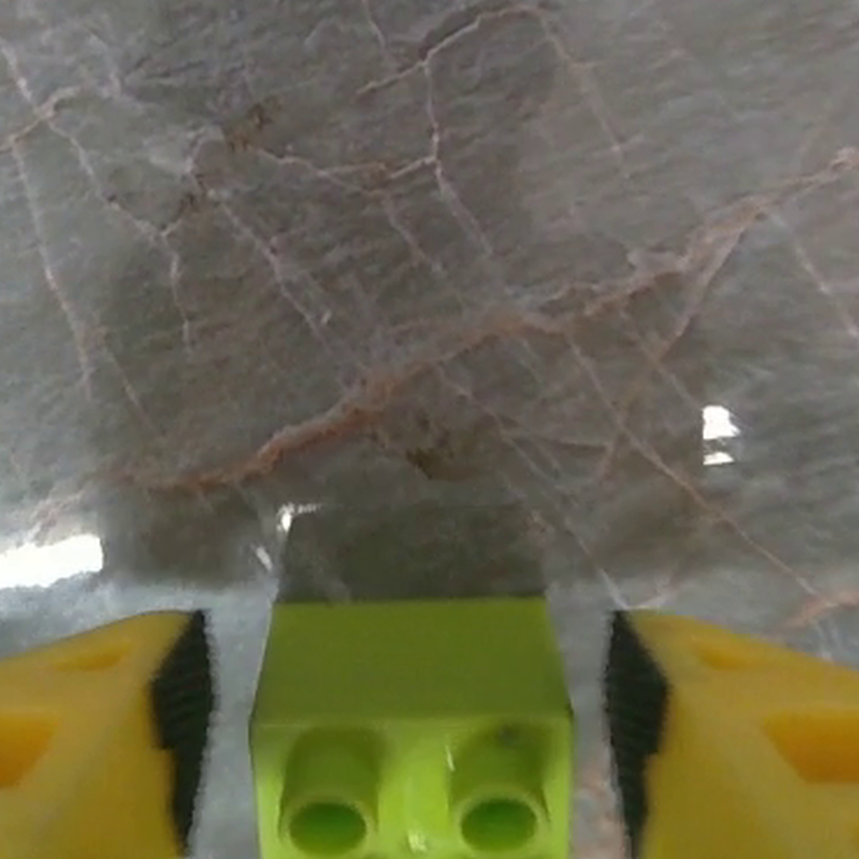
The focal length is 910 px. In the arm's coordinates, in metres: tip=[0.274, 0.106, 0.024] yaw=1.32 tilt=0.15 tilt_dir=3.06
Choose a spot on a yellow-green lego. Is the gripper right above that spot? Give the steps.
Yellow-green lego: pixel (409, 718)
Going straight down, the gripper lands at: (410, 651)
Error right in the image ≈ 0.000 m
Error up in the image ≈ -0.002 m
Image right, in the arm's axes = (cos(yaw), sin(yaw)) = (cos(1.32), sin(1.32)) = (0.248, 0.969)
Image up, in the arm's axes = (-sin(yaw), cos(yaw)) = (-0.969, 0.248)
Move = error right × image right + error up × image up = 0.000 × (0.248, 0.969) + (-0.002) × (-0.969, 0.248) = (0.002, 0.000) m
Goal = tip + move = (0.274, 0.106) + (0.002, 0.000) = (0.276, 0.106) m
Distance to move = √(0.002² + 0.000²) = 0.002 m
Lined up (within 0.02 m)? 0.002 < 0.02, so yes
